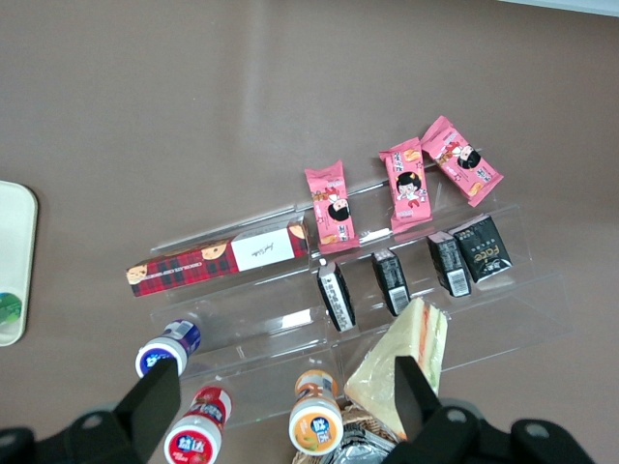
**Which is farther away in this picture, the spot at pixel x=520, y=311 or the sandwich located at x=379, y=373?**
The spot at pixel x=520, y=311 is further.

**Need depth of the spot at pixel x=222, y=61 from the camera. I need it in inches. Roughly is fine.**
The camera is 22 in from the spot at pixel x=222, y=61.

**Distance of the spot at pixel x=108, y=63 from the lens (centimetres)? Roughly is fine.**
Its depth is about 55 cm.

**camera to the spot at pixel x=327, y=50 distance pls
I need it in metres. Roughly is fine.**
Maybe 0.55 m.

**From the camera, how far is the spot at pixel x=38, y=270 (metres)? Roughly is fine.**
That's 0.59 m.

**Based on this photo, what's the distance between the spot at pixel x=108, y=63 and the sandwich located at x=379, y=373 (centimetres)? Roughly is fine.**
Close to 58 cm.

